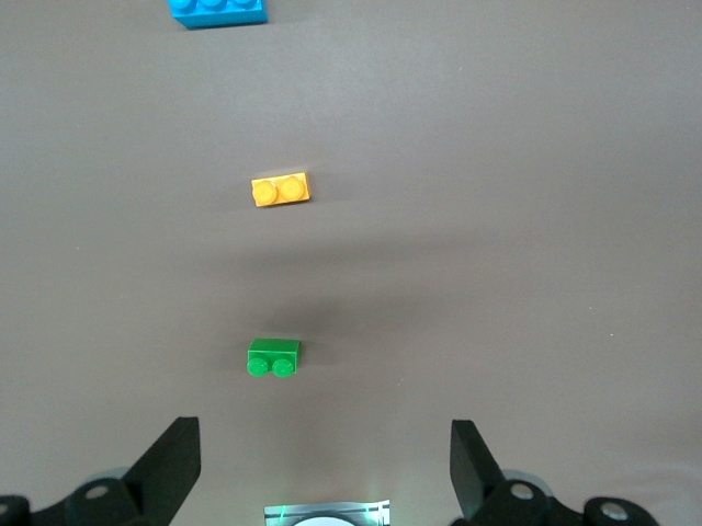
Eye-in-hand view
1. Need depth of the surface at (431, 346) from the camera.
58.6 centimeters
2. Please verify whether the lens is less than 20 centimeters from the surface at (383, 184).
nope
3. Less than 90 centimeters between the lens and the surface at (672, 401)?
yep
4. Estimate how far the surface at (538, 124) lies from the surface at (609, 91) in the physical scene.
9.2 centimeters
5. Guess how far the surface at (442, 55) is from the lens.
48.8 centimeters
